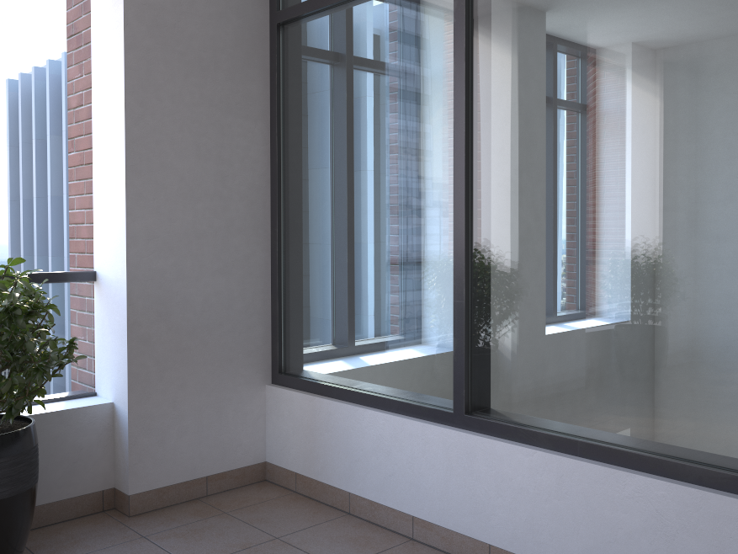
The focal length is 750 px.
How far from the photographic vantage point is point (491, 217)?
2852mm

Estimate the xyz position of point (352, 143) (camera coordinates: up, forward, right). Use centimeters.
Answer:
(61, 342, -8)

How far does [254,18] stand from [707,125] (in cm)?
236

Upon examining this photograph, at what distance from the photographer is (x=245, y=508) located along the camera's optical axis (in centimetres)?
351

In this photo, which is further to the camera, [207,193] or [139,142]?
[207,193]

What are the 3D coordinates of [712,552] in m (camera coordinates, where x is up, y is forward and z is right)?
(-0.82, 2.23, 1.02)

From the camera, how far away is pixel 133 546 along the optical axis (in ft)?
10.1

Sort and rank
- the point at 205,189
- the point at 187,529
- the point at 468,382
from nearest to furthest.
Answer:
the point at 468,382
the point at 187,529
the point at 205,189

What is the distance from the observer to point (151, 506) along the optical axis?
11.4 feet

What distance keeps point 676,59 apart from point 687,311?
30.9 inches

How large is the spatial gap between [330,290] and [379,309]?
34 centimetres

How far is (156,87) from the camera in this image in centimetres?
340

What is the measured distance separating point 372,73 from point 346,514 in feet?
6.54

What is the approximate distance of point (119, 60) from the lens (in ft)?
10.9

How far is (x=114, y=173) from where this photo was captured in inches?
134

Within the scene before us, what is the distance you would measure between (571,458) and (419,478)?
75 centimetres

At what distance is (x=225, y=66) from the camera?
365cm

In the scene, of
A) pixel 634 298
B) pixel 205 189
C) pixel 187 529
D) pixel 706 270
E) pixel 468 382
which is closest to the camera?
pixel 706 270

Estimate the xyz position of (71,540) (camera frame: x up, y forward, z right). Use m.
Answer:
(-1.10, 3.15, -1.24)

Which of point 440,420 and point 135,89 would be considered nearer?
point 440,420

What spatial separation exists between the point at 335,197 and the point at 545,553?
179cm

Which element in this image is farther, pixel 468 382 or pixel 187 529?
pixel 187 529

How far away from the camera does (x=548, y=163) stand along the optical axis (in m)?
2.66
